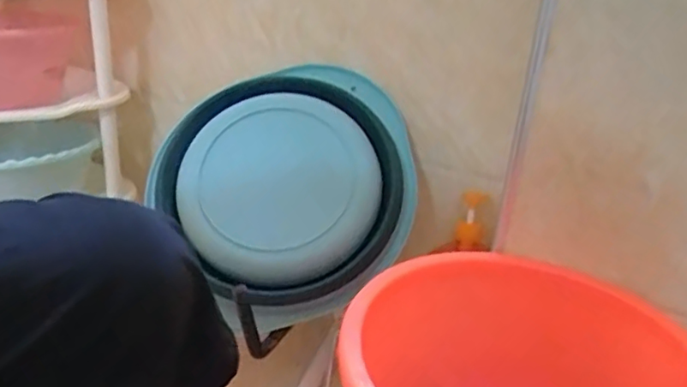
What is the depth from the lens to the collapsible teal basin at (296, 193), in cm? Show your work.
Edges: (196, 254), (400, 113)
Actual size across the view ≈ 34.2 cm
Size in pixels = sqrt((400 - 196)^2 + (254 - 113)^2) = 248 px
Focal length ≈ 620 px
Distance = focal length * actual size / size in pixels = 620 * 34.2 / 248 = 85.5 cm
